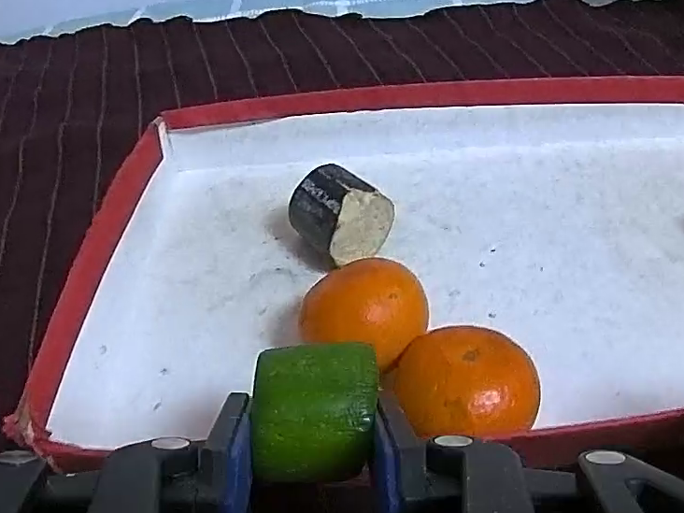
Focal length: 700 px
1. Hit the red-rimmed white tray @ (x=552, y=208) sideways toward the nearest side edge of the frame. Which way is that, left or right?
right
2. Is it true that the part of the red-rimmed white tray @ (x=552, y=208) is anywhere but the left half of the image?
yes
